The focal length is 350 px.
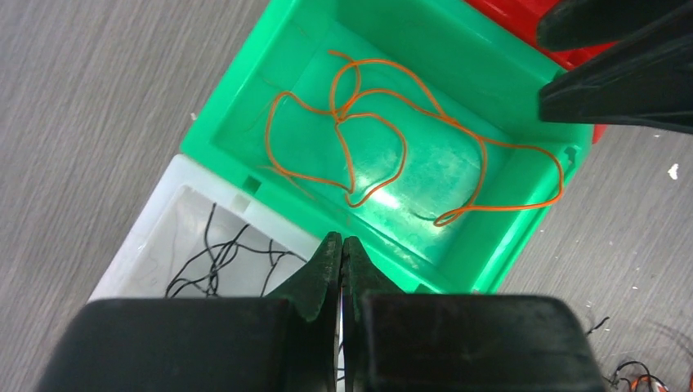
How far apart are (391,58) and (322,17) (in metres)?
0.05

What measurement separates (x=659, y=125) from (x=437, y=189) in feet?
0.43

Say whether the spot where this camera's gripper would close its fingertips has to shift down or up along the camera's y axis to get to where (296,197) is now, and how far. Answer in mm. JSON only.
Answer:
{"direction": "up", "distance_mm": 18}

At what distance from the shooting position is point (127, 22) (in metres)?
0.22

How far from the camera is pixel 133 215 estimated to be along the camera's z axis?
0.757 feet

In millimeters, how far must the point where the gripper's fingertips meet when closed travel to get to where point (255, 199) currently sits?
41

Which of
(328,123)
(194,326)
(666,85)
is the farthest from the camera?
(328,123)

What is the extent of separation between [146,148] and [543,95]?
224 mm

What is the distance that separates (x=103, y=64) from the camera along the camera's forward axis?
0.22 metres

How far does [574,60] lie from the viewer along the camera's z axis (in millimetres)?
151

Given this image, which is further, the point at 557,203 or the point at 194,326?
the point at 557,203

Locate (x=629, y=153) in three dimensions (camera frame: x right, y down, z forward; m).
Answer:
(0.191, -0.030, 0.235)

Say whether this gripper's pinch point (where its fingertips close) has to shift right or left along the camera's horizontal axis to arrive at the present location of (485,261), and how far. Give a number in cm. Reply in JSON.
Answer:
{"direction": "right", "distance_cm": 8.0}

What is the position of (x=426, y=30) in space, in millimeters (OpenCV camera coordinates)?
(40, -83, 174)

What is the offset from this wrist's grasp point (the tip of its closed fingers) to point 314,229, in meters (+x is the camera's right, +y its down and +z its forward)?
(-0.012, -0.004, 0.006)

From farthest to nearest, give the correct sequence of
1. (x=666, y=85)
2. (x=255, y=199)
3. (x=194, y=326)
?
(x=255, y=199) > (x=666, y=85) > (x=194, y=326)

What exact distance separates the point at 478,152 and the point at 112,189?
0.24 m

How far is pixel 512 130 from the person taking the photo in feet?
0.72

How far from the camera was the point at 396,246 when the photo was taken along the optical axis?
23.1 cm

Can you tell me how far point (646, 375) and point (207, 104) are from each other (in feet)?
1.08

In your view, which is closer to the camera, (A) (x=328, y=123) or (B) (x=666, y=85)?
(B) (x=666, y=85)

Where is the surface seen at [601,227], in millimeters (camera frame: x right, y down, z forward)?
(175, 20, 239)

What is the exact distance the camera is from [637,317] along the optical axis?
244 millimetres

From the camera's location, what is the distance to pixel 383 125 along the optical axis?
0.23 metres

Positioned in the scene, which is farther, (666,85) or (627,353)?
(627,353)

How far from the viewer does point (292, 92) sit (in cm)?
22.4

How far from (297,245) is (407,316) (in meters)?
0.13
